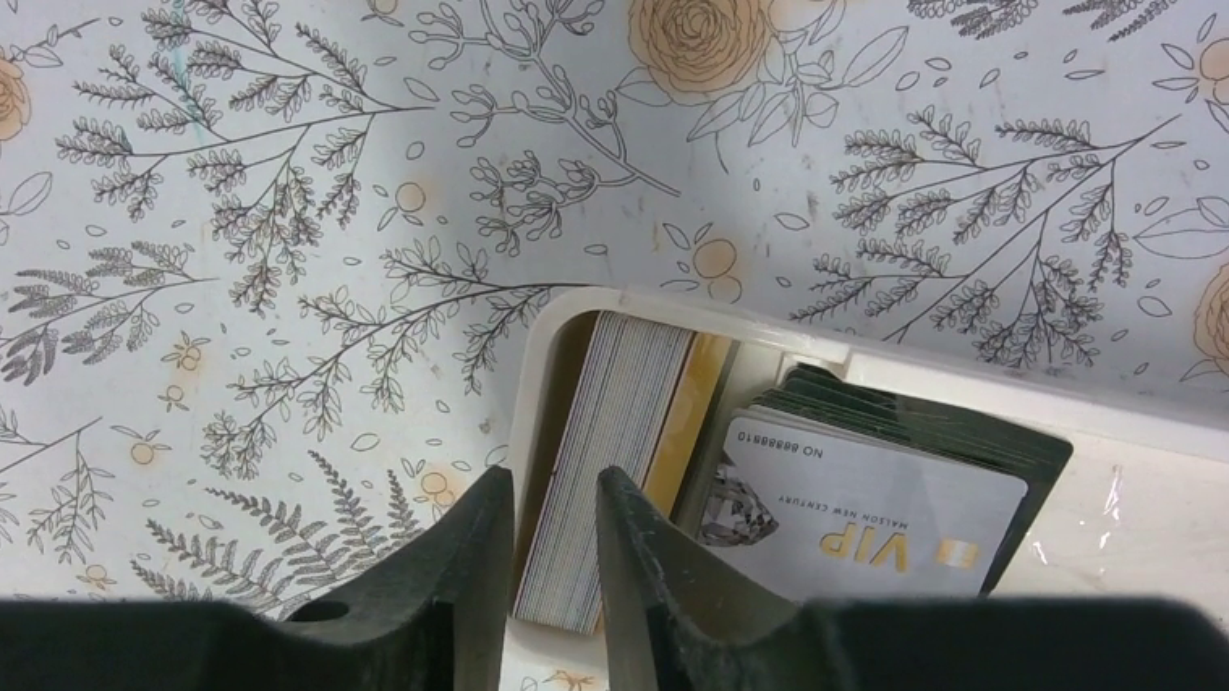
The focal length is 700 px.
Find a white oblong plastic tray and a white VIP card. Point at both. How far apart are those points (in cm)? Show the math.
White oblong plastic tray: at (1134, 529), depth ~ 21.4 cm
White VIP card: at (849, 517), depth ~ 20.7 cm
Gap across the image ~ 9.2 cm
Depth gap = 21.4 - 20.7 = 0.7 cm
Straight-line distance = sqrt(gap across the image**2 + depth gap**2) = sqrt(9.2**2 + 0.7**2) = 9.2 cm
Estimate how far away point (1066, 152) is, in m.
0.19
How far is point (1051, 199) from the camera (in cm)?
19.5
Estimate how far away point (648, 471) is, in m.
0.17
